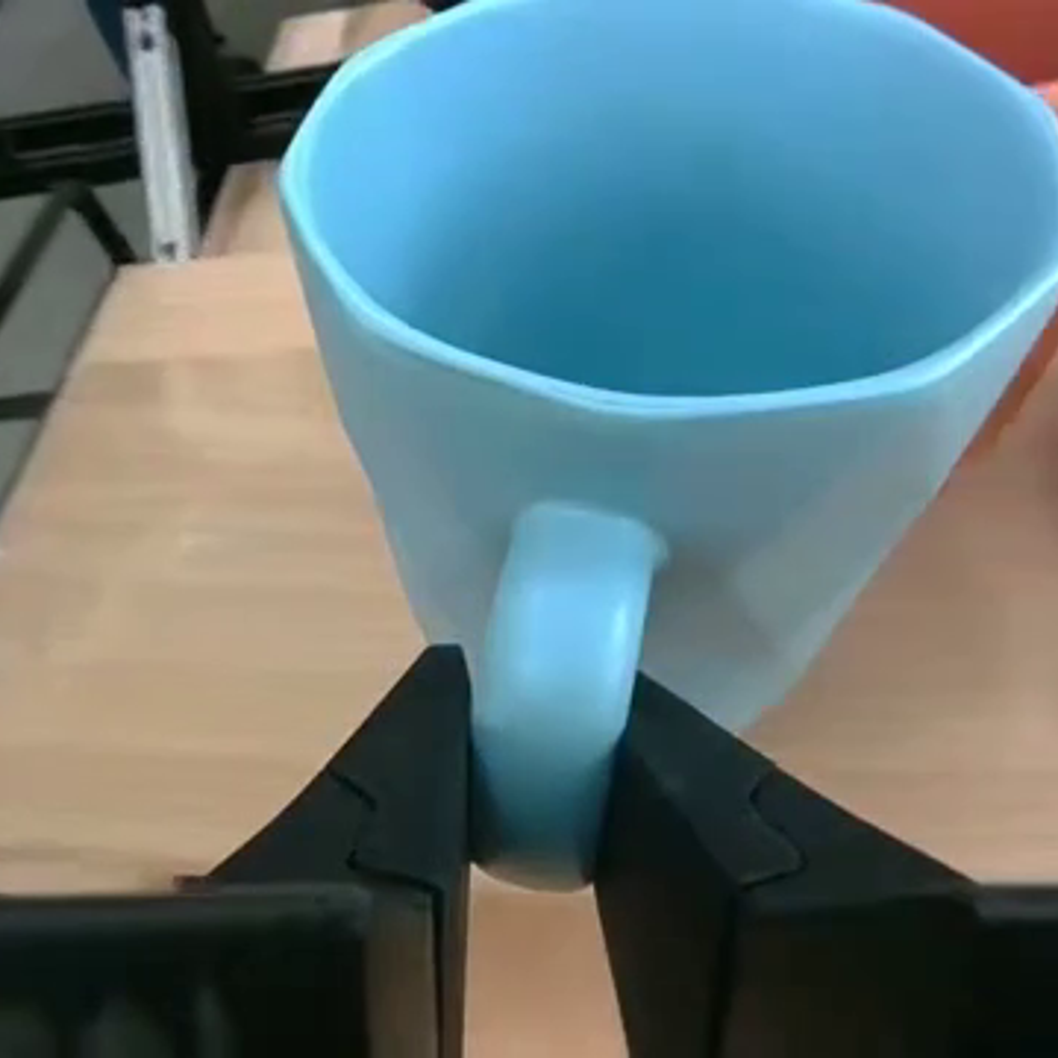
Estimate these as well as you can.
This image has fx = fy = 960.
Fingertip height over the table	0.09 m
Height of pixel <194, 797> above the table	0.00 m
